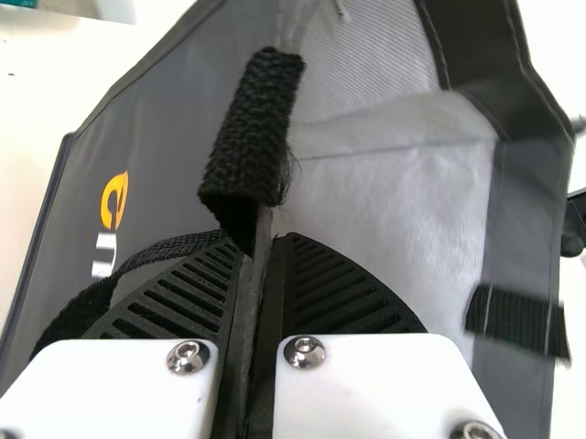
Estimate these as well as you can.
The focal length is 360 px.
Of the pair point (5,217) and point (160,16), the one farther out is point (160,16).
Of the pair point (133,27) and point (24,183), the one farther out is point (133,27).
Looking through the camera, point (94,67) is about 58.7 cm away.
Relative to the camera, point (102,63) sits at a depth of 59.8 cm.
